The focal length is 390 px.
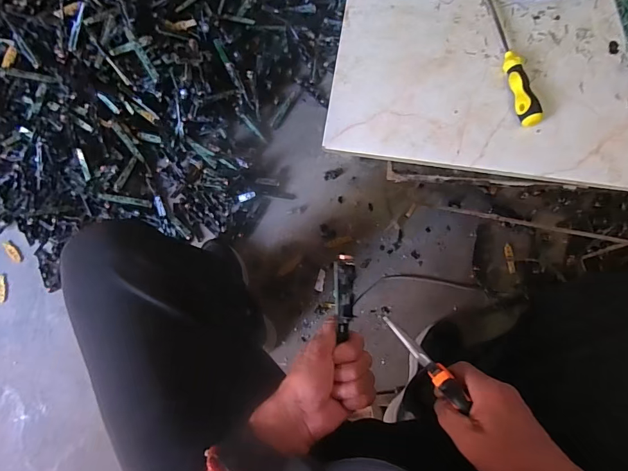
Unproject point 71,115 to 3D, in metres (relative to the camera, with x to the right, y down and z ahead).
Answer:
(-0.484, -0.236, 0.806)

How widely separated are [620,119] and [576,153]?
0.206 feet

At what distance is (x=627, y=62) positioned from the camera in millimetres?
424

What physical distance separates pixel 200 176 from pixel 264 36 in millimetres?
346

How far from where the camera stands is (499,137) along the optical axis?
41.5cm

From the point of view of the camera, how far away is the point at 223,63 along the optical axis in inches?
33.55

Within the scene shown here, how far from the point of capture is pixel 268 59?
0.890 meters

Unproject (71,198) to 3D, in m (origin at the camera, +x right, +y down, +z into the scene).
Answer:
(-0.506, -0.075, 0.832)

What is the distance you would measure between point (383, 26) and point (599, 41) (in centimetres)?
23.6

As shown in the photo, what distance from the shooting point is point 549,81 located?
426 mm

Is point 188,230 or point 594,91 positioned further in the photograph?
point 188,230

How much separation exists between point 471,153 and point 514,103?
0.070 meters

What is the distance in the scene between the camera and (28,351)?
0.793m

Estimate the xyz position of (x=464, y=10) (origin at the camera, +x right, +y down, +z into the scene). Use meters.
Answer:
(0.169, -0.250, 0.452)

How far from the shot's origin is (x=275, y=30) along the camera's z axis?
3.003ft

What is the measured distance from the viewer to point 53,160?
0.802m

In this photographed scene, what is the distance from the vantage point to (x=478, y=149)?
41.3 centimetres

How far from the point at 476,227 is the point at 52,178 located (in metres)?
0.885

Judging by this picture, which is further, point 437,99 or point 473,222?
point 473,222

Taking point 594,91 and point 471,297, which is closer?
point 594,91

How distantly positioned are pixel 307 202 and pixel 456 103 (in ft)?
1.543
